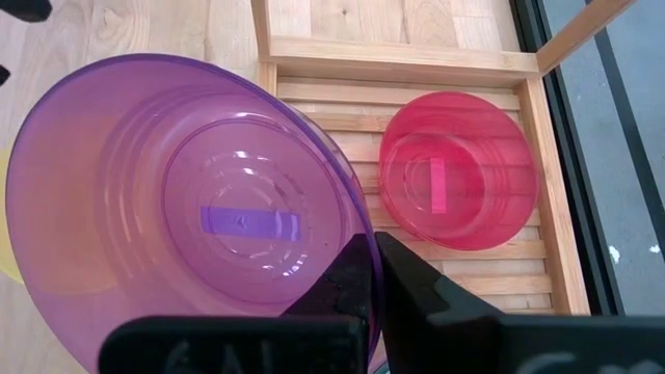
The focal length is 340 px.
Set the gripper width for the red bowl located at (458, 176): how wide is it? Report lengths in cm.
~12.0 cm.
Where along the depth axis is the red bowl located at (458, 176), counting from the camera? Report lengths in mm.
~282 mm.
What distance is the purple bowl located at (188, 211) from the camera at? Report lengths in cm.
~13.8 cm.
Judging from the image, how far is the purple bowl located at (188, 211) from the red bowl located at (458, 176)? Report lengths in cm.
~22.0 cm.
